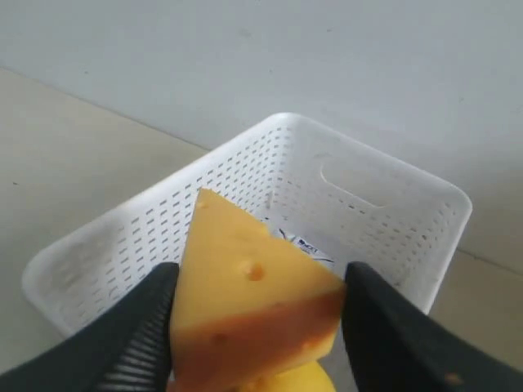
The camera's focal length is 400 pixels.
Increasing the gripper's distance from the white basket at pixel (x=387, y=211) requires a lateral move to the left.
As the camera sees it, getting the cheese wedge at pixel (x=257, y=306) to the white basket at pixel (x=387, y=211) takes a move of 9.2cm right, 0.8cm up and 19.0cm forward.
